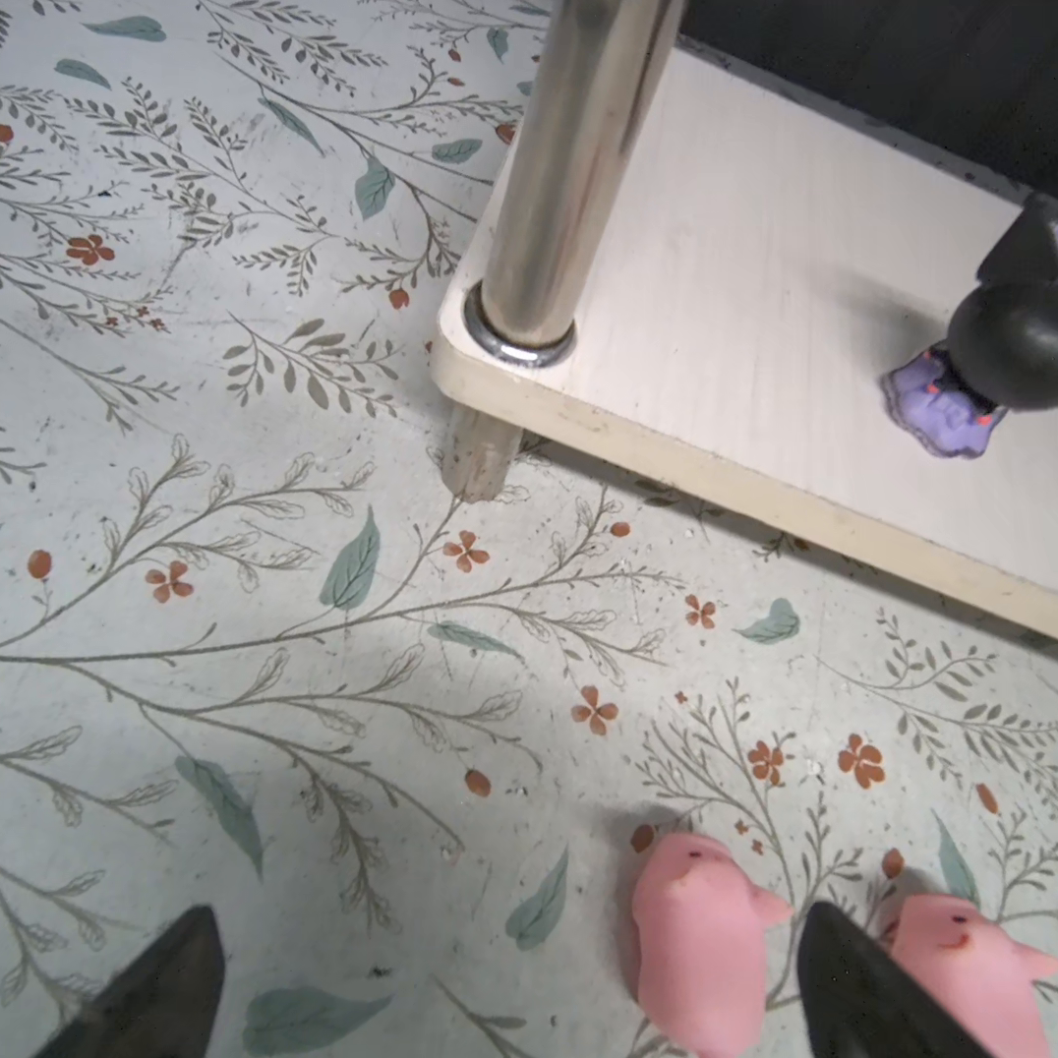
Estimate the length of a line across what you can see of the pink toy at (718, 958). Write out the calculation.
Actual size ~ 3.0 cm
Edges: (640, 938), (765, 970)
Size in pixels = sqrt((765 - 640)**2 + (970 - 938)**2) = 129 px
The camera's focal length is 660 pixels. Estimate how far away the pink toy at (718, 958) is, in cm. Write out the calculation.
Depth = focal length * actual size / size in pixels = 660 * 3.0 / 129 = 15.3 cm
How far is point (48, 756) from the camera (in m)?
0.161
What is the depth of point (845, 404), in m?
0.195
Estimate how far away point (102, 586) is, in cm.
18.2
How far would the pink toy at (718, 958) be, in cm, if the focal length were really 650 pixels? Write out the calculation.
Depth = focal length * actual size / size in pixels = 650 * 3.0 / 129 = 15.1 cm
